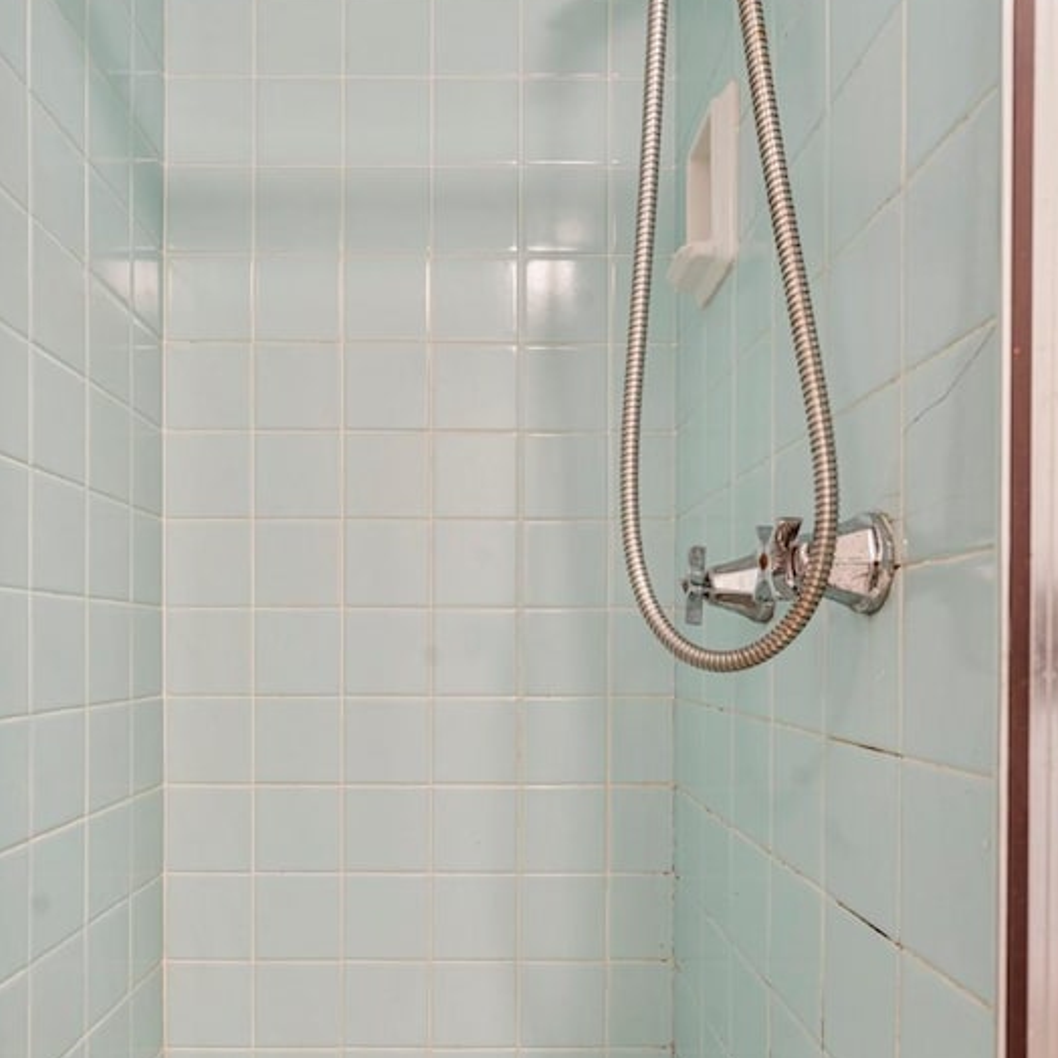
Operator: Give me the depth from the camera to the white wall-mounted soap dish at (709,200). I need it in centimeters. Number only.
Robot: 129.6
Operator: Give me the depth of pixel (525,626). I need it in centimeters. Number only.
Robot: 155.5
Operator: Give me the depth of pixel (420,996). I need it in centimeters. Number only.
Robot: 154.9
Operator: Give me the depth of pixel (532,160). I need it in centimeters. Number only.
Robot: 154.5
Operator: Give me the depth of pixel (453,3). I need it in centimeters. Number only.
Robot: 153.5
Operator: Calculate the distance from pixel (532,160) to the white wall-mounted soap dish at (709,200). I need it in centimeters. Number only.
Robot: 32.9
